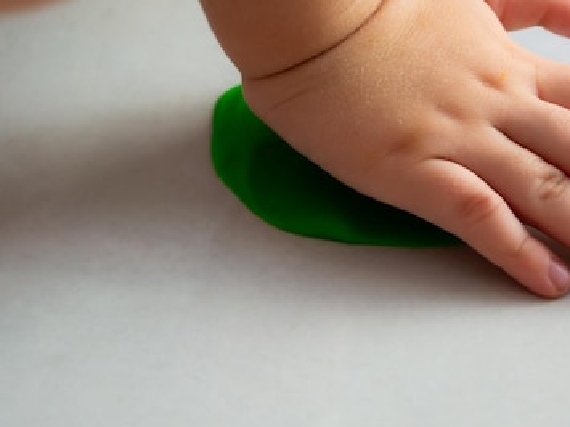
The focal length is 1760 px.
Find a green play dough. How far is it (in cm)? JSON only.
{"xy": [302, 187], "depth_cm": 40.9}
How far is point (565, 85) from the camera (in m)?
0.410
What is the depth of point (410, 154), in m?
0.395
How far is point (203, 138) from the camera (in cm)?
42.3
